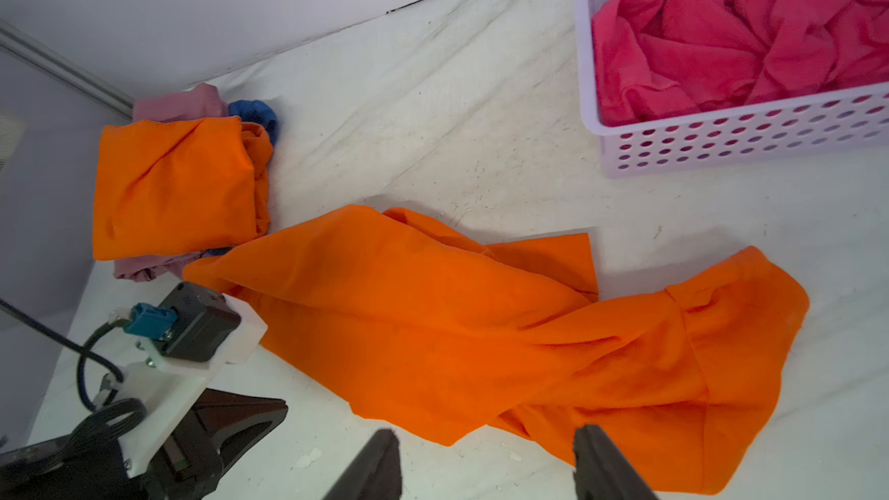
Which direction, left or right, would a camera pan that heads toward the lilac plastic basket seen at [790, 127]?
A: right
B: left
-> A
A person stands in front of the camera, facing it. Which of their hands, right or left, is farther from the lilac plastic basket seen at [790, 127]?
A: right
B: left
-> A
